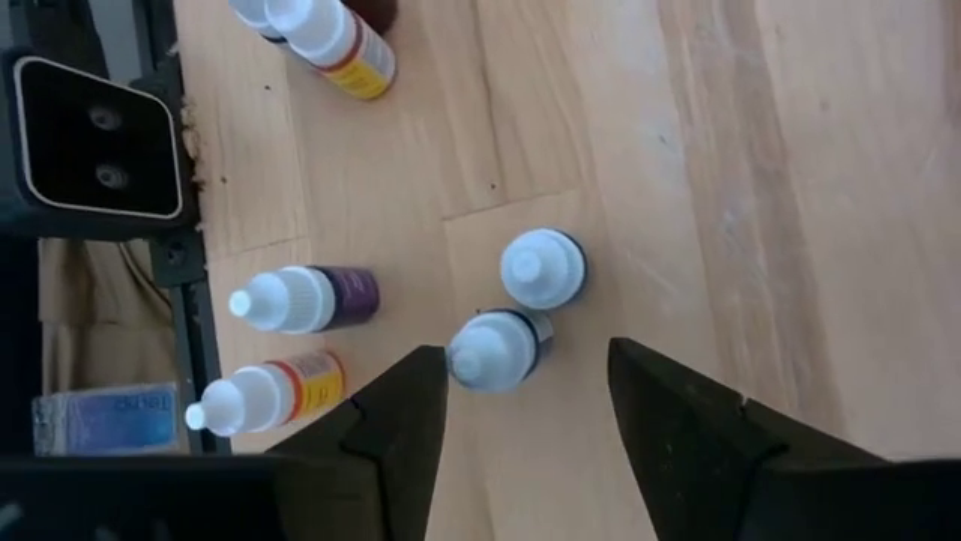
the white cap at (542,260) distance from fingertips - 25 millimetres
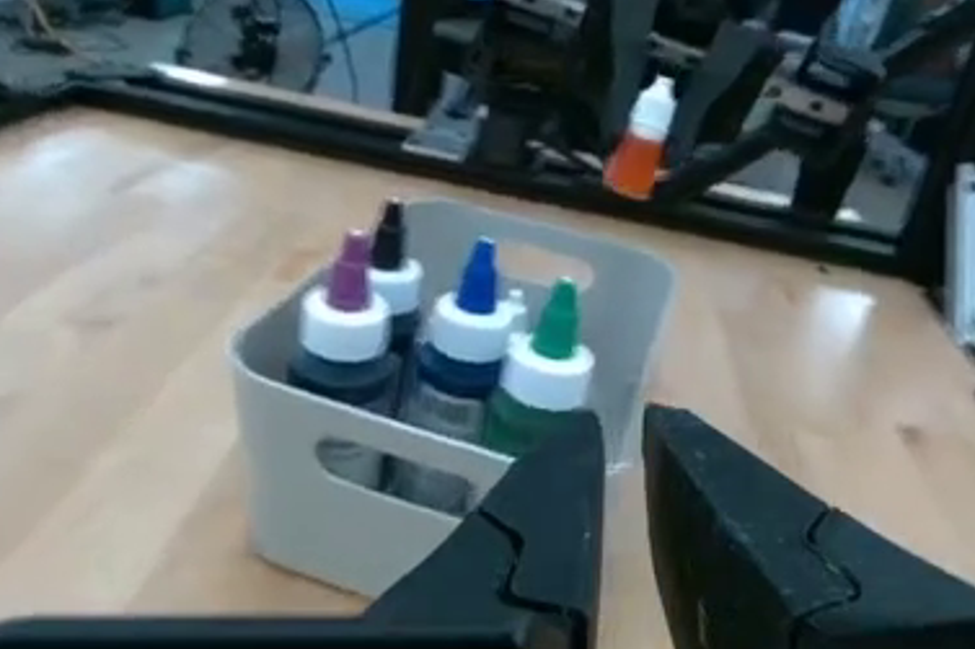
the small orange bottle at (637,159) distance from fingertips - 225 millimetres
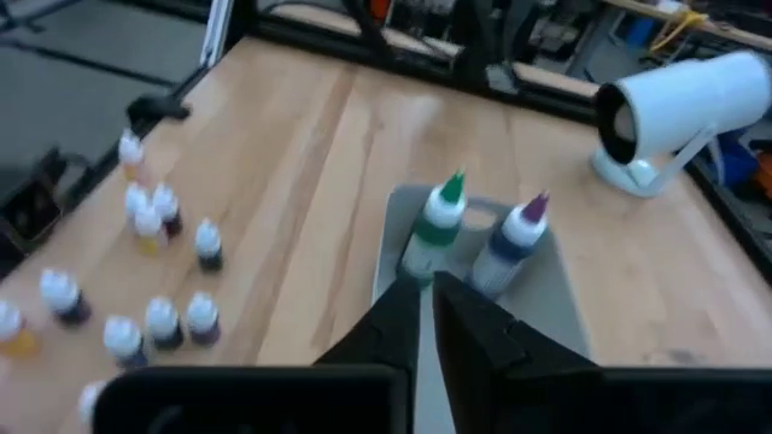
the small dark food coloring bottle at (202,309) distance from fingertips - 193 millimetres
